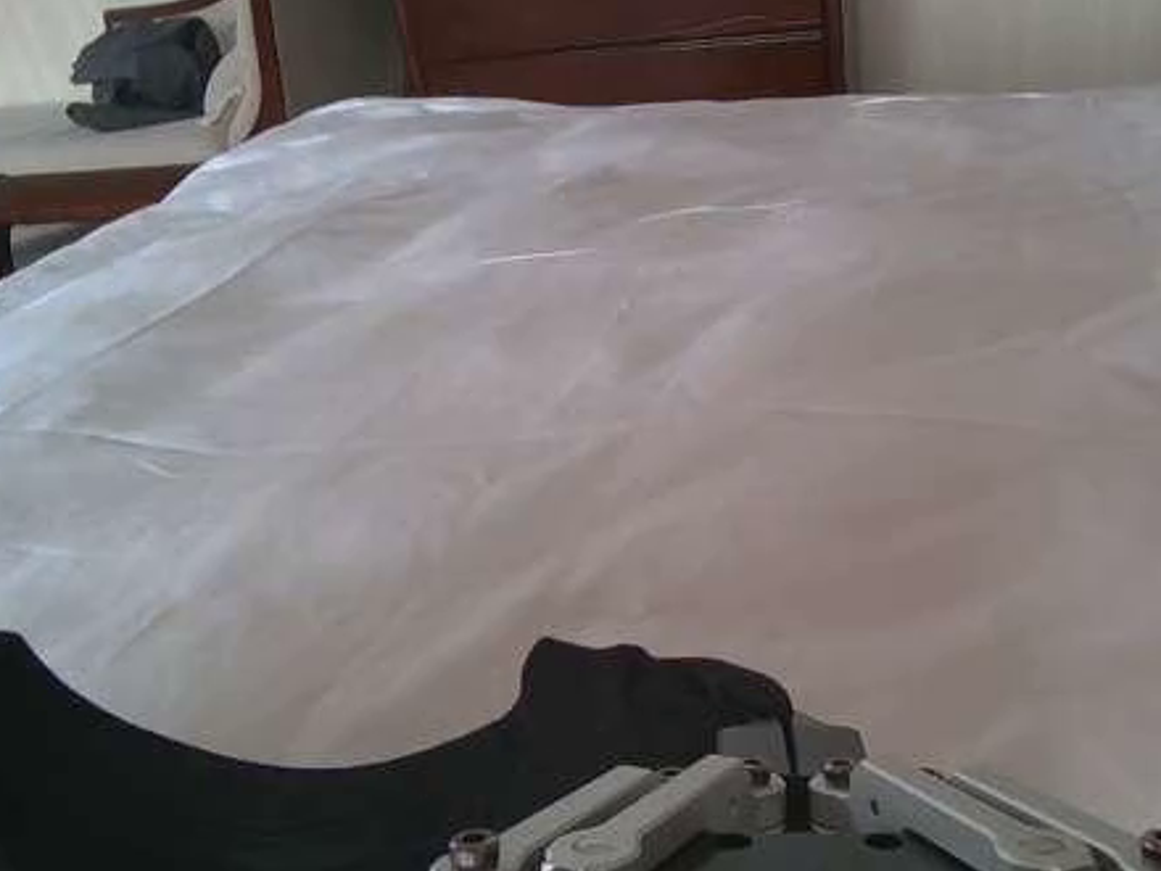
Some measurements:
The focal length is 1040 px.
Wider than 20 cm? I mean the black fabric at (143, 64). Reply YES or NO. YES
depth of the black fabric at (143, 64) 277.4 cm
